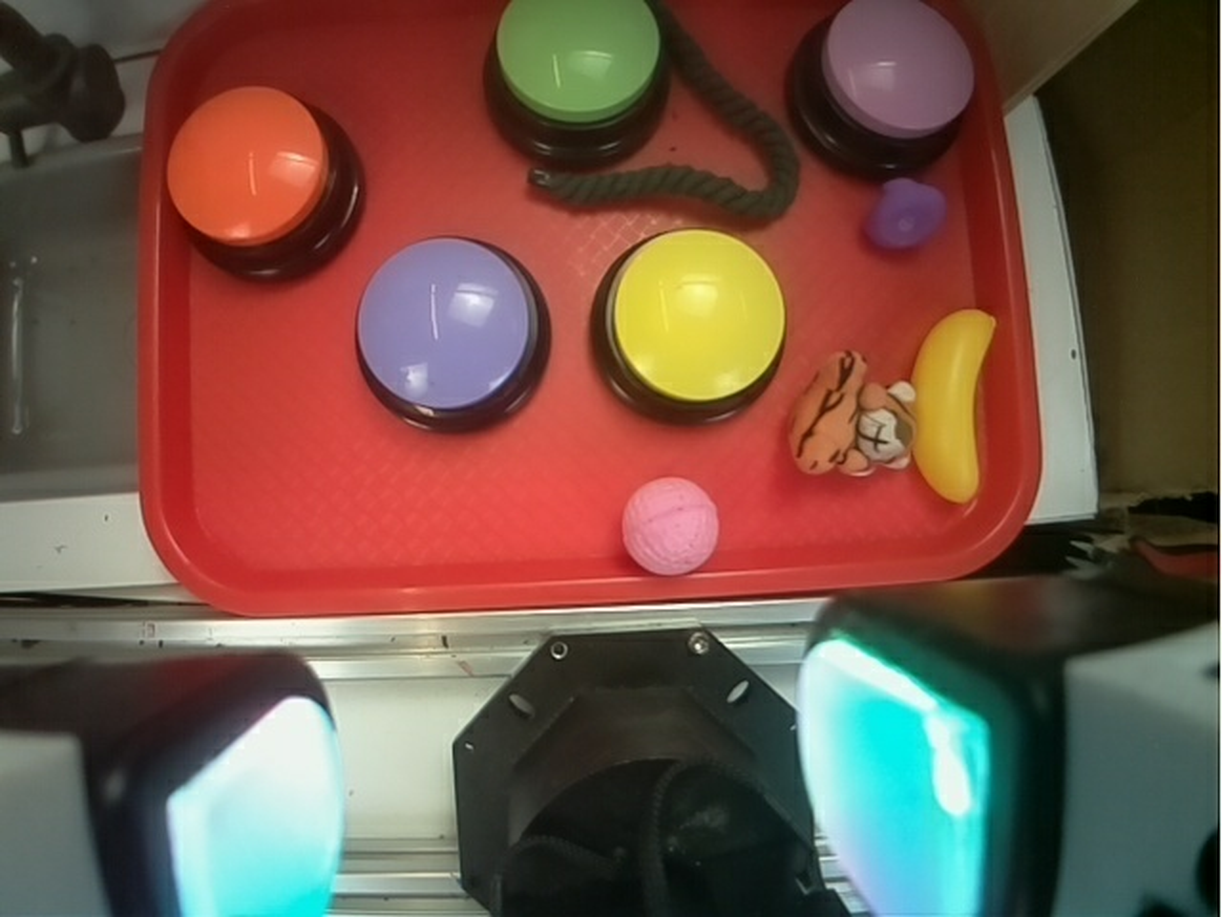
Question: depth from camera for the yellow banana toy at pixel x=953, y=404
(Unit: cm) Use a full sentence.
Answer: Seen from the camera, the yellow banana toy at pixel x=953, y=404 lies at a depth of 27 cm.

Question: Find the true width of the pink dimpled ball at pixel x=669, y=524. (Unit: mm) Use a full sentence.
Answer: The span of the pink dimpled ball at pixel x=669, y=524 from edge to edge is 40 mm.

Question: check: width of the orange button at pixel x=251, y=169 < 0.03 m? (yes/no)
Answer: No

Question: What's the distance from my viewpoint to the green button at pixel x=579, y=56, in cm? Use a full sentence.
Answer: Along the camera's viewing axis, the green button at pixel x=579, y=56 is 26 cm out.

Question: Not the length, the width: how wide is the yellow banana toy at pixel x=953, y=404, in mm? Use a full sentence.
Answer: The yellow banana toy at pixel x=953, y=404 measures 27 mm across.

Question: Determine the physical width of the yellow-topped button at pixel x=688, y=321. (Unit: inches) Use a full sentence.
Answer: The span of the yellow-topped button at pixel x=688, y=321 from edge to edge is 3 in.

